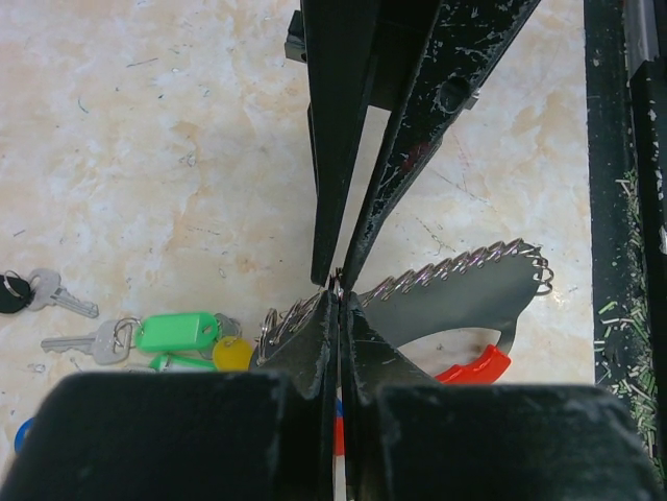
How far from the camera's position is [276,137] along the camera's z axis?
11.16 inches

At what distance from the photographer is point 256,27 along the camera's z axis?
321mm

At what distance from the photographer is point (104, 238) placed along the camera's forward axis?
26.0cm

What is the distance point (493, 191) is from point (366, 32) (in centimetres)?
18.9

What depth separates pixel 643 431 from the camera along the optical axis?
22.6cm

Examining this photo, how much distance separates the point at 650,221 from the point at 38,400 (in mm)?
386

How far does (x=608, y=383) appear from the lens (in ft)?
0.774

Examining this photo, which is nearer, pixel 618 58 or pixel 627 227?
pixel 627 227

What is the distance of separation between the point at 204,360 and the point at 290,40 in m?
0.171

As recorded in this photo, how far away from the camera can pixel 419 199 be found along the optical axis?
26.3 cm

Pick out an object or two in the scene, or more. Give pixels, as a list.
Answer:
- keyring (459,297)
- red band (474,365)

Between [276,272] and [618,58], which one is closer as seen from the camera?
[276,272]

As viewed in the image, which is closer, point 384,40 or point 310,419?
point 310,419

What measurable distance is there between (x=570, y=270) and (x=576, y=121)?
0.112 metres

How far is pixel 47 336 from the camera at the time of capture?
9.38 inches

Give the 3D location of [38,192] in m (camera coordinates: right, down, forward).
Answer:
(-0.204, -0.040, 0.273)

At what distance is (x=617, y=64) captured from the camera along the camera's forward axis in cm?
32.0

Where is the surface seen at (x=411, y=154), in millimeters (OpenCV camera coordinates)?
(21, -28, 120)
